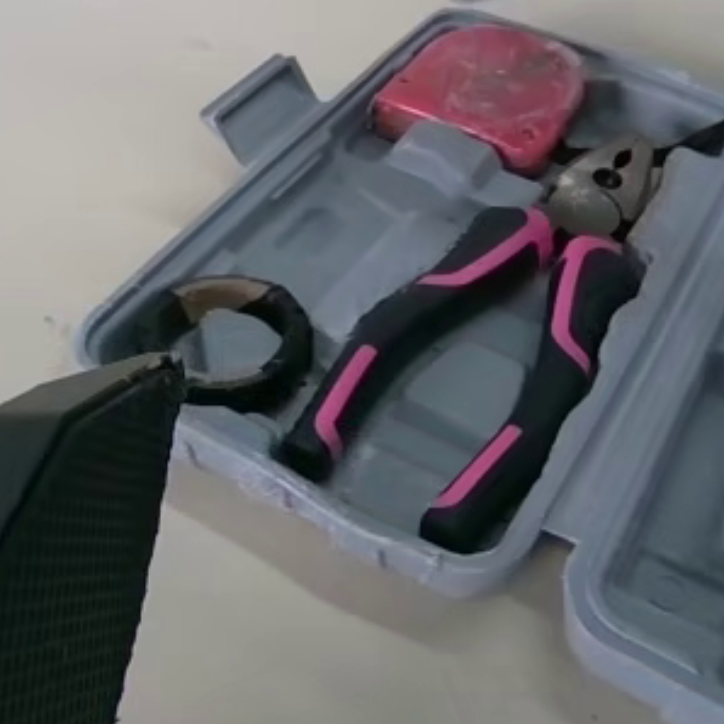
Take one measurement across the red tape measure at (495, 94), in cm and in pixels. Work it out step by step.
Actual size ≈ 5.9 cm
Opposite edges: (401, 69), (575, 116)
Apparent size = √((575 − 401)² + (116 − 69)²) = 180 px
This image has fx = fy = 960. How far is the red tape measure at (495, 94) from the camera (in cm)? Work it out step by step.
Depth = focal length × actual size / apparent size = 960 × 5.9 / 180 = 31.5 cm
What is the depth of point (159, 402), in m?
0.093
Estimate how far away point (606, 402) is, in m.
0.225
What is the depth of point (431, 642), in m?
0.200
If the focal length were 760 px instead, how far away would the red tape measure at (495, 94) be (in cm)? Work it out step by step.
Depth = focal length × actual size / apparent size = 760 × 5.9 / 180 = 24.9 cm
